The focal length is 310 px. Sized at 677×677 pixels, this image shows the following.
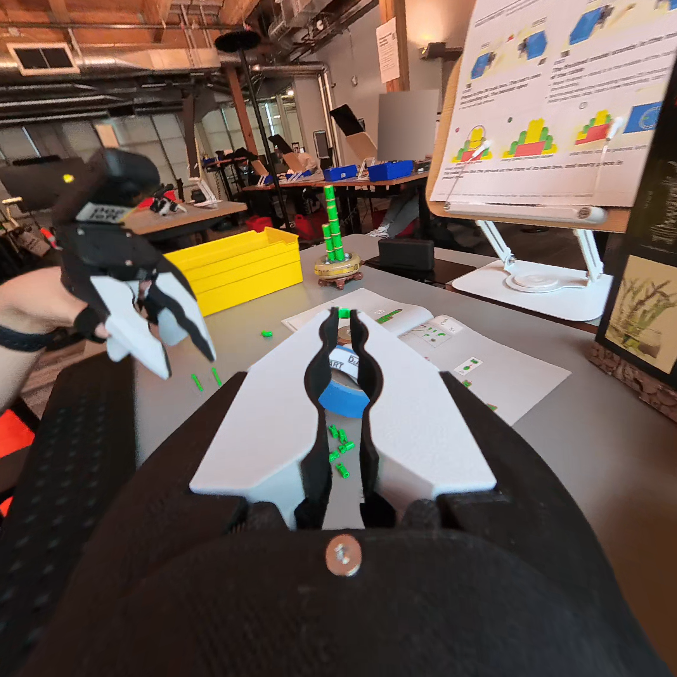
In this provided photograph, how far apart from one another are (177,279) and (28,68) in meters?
6.944

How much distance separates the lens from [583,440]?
0.253 m

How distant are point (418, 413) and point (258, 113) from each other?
369.1 cm

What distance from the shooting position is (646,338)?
0.863 ft

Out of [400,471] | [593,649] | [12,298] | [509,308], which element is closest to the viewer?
[593,649]

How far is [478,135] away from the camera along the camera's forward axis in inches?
17.24

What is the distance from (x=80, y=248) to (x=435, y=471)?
0.331 metres

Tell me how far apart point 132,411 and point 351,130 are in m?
2.730

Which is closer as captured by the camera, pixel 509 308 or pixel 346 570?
pixel 346 570

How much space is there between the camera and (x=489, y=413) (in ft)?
0.261

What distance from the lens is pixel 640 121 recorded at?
0.956 feet

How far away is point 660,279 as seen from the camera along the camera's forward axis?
243 mm

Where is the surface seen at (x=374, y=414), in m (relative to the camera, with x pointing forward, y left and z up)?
(0.080, -0.009, -0.020)

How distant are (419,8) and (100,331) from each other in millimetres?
7131

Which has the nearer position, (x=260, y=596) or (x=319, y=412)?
(x=260, y=596)

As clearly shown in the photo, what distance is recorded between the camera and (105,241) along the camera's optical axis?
0.959 ft

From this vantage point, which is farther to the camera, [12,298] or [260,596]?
[12,298]

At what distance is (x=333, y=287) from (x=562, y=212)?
1.346 feet

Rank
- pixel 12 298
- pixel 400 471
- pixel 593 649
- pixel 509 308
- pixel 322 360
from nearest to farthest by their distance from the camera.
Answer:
pixel 593 649 → pixel 400 471 → pixel 322 360 → pixel 12 298 → pixel 509 308

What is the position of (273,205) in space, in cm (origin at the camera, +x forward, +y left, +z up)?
(480.0, 98.5, 203.0)

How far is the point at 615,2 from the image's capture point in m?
0.299

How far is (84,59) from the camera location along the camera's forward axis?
485.2cm

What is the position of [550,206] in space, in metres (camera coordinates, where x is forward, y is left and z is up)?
(0.355, -0.247, 0.153)
